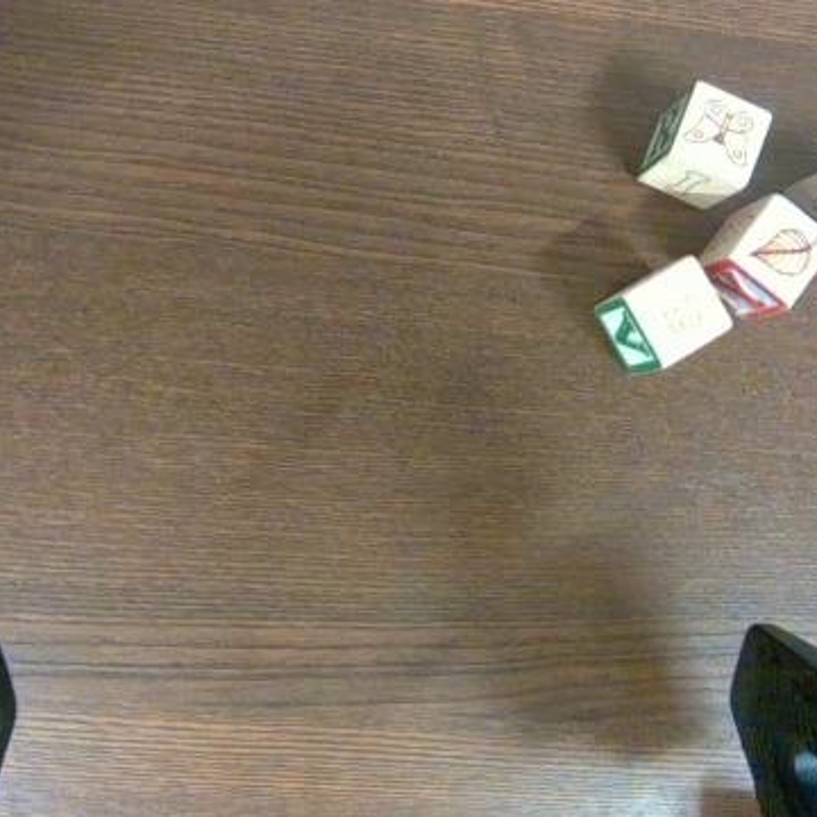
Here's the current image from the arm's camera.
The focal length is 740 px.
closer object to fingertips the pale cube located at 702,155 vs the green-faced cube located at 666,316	the green-faced cube
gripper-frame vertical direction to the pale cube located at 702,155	up
